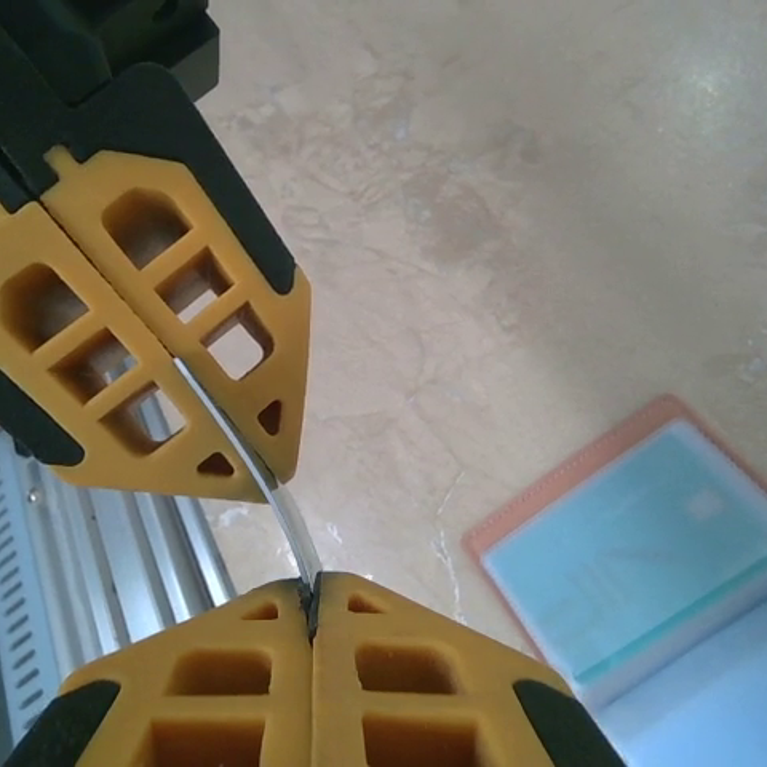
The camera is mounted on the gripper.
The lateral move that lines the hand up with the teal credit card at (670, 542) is 127 millimeters to the right.
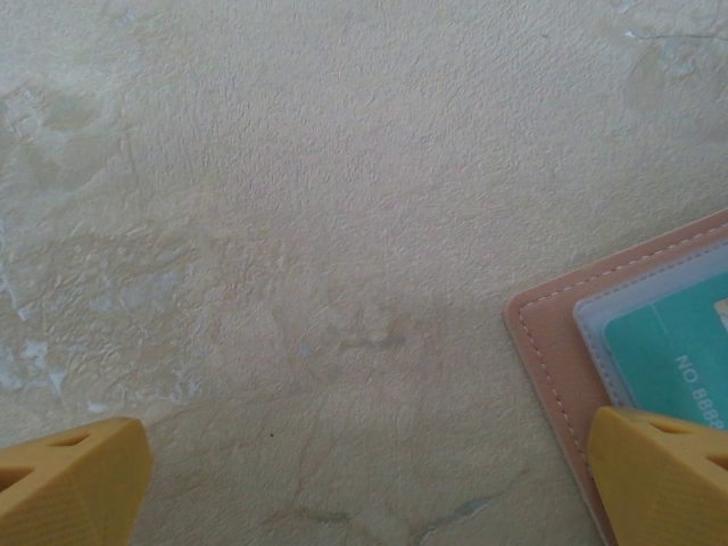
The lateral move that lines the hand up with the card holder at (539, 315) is 40 millimeters to the right.
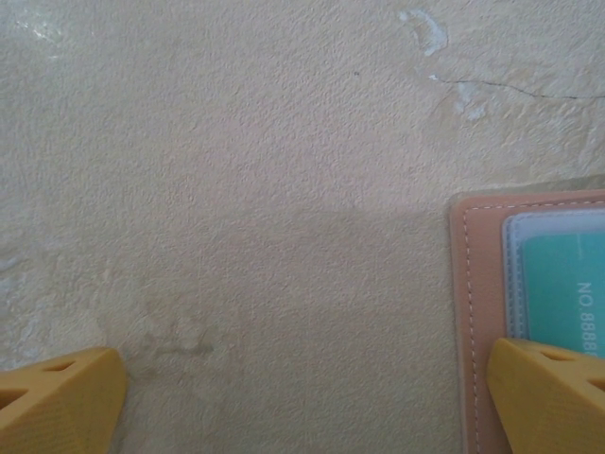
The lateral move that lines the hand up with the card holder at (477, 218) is 46 millimeters to the right.
